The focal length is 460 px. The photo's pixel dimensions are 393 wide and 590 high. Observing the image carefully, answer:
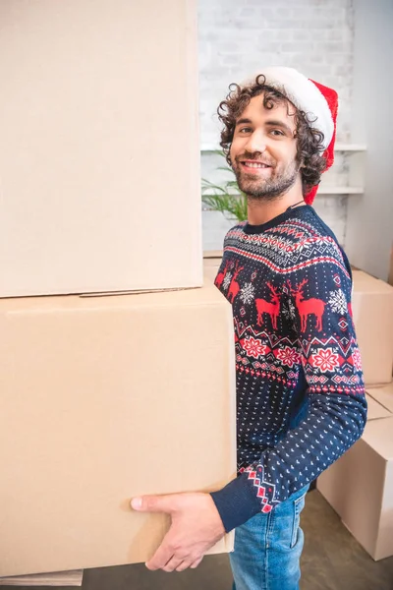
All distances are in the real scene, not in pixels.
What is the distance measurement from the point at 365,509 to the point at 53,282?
1.48 meters

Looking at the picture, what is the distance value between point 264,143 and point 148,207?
41 cm

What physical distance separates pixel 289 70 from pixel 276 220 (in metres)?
0.32

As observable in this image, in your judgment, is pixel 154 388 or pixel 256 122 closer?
pixel 154 388

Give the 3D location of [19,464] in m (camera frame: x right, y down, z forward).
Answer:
(-0.23, 0.22, 0.59)

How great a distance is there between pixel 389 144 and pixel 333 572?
181 centimetres

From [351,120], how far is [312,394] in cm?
229

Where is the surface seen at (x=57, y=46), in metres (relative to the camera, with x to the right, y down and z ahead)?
(-0.16, -0.29, 0.53)

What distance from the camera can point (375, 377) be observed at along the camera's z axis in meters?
1.81

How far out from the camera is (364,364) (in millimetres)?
1781

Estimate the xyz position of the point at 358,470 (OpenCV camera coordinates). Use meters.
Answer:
(0.57, 0.62, 1.63)

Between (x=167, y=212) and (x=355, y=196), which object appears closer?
(x=167, y=212)

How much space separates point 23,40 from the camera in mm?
521

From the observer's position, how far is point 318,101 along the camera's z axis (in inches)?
37.1

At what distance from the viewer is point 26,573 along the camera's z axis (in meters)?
0.63

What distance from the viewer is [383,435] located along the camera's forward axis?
1.59 m

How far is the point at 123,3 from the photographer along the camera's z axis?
0.53 metres

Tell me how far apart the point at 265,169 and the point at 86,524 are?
0.69 m

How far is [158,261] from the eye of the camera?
61cm

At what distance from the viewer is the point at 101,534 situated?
2.04 feet

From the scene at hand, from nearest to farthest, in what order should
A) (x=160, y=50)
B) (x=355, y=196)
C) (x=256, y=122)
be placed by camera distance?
(x=160, y=50) → (x=256, y=122) → (x=355, y=196)

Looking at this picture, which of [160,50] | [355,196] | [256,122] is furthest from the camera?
[355,196]
